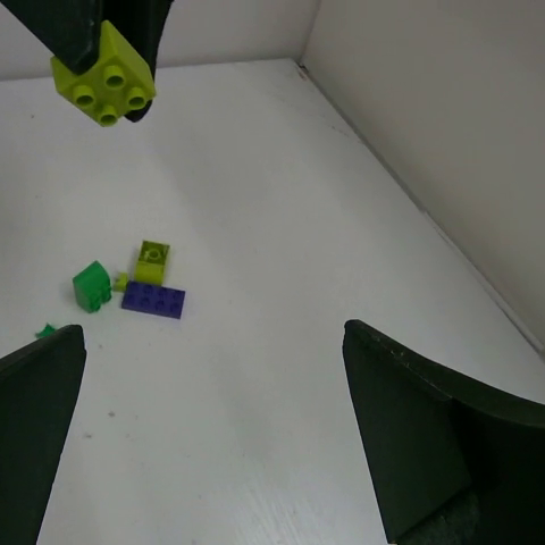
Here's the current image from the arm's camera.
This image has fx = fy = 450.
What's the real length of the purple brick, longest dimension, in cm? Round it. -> Roughly 6 centimetres
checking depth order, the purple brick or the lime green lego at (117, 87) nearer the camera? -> The lime green lego
